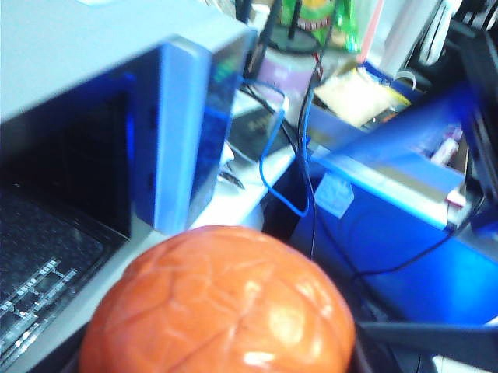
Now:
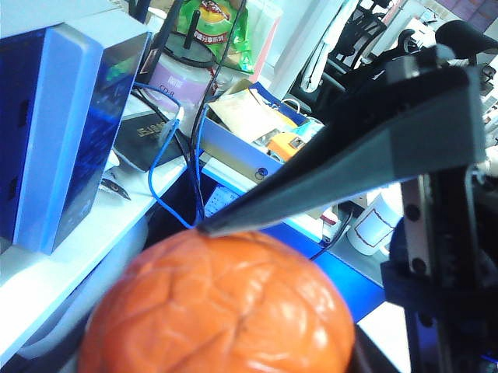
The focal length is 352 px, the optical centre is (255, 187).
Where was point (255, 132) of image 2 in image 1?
[364, 115]
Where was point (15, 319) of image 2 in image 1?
hidden
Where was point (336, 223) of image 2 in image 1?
[464, 207]
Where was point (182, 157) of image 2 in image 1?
[290, 146]
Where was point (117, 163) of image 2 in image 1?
[232, 157]
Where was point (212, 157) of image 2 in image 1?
[320, 145]
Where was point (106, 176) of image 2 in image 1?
[223, 168]
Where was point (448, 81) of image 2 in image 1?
moved
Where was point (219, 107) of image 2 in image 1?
[325, 92]
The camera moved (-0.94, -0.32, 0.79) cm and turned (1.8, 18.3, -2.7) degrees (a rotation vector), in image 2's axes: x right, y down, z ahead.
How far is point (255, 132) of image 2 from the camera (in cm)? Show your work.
Match in image 1: (364, 115)
Lens distortion: small
With the camera's turn undone = (364, 115) rotated by (-1.8, -18.3, 2.7) degrees = (251, 132)
Shift in x = 251 - 255 = -4 px, too small to triangulate
Estimated depth ≈ 69.3 cm
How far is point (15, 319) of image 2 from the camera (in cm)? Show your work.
Match in image 1: hidden, so can't triangulate
Estimated depth ≈ 33.1 cm
